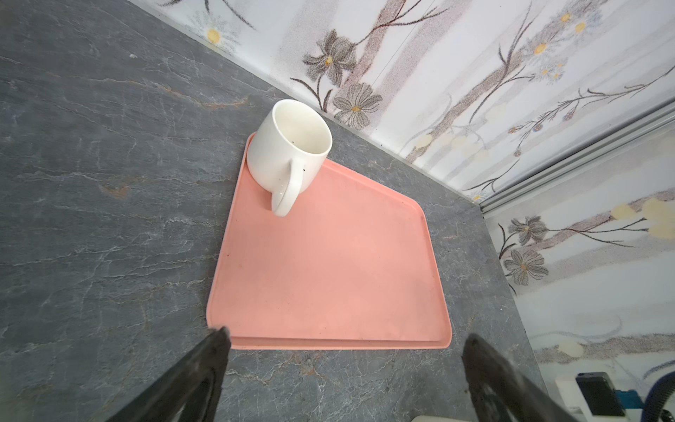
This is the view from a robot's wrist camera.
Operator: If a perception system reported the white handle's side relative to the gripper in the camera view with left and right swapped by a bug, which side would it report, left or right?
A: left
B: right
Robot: B
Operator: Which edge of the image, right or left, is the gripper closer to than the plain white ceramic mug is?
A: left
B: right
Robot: B
